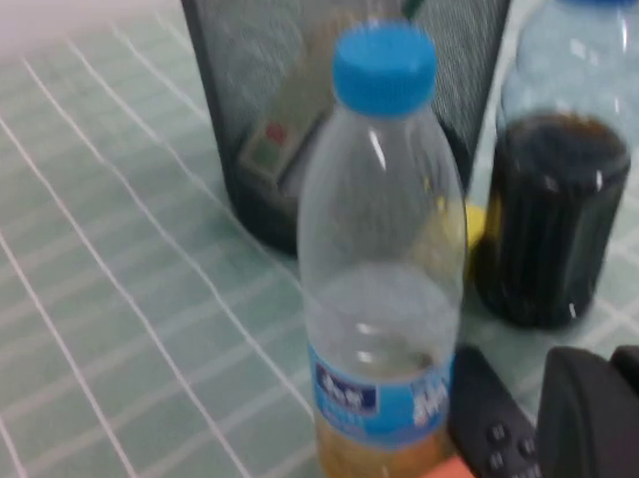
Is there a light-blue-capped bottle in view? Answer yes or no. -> Yes.
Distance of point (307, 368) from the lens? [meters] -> 0.406 m.
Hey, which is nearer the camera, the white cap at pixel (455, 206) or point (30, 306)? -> No white cap visible.
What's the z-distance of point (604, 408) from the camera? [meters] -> 0.087 m.
